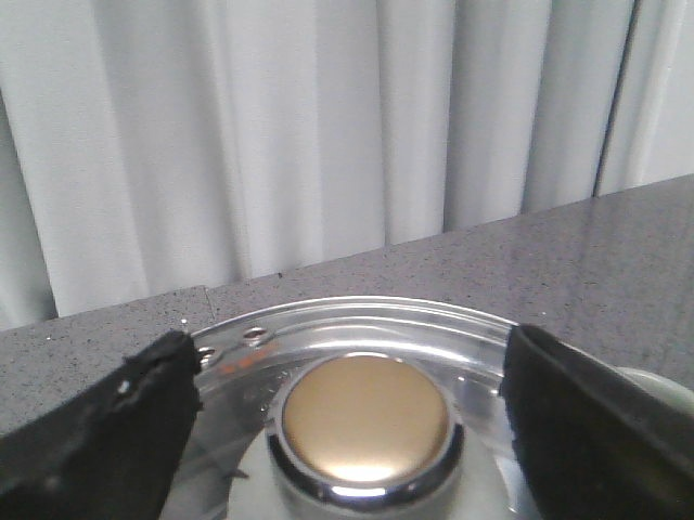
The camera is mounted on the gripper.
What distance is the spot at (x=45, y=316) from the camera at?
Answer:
48.9 cm
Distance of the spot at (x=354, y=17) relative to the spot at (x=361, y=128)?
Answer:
9.7 cm
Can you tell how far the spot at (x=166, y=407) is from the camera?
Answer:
9.7 cm
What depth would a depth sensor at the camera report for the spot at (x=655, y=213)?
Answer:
65.9 cm
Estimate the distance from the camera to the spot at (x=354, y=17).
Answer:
45.5 cm
